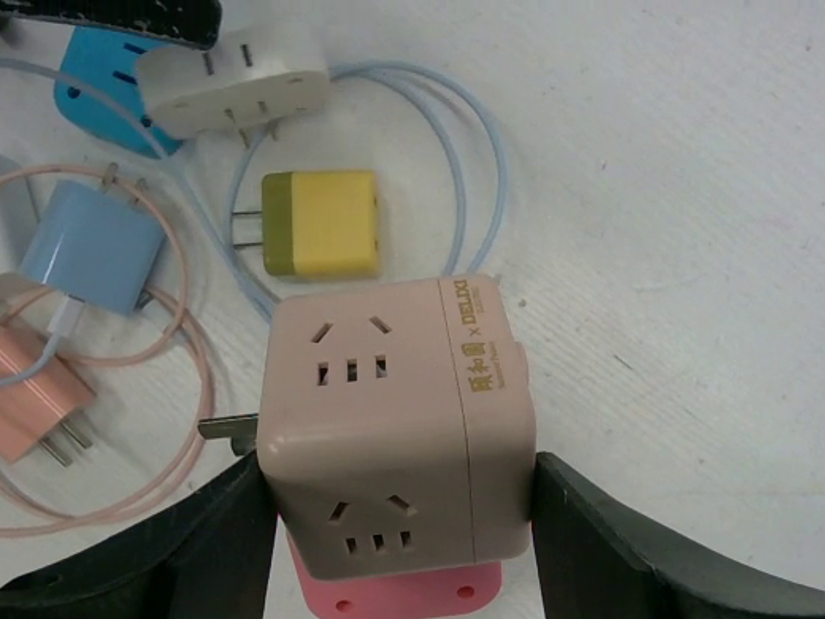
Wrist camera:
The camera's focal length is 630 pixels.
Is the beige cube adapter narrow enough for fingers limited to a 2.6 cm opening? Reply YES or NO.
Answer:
NO
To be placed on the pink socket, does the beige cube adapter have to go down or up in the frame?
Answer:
Down
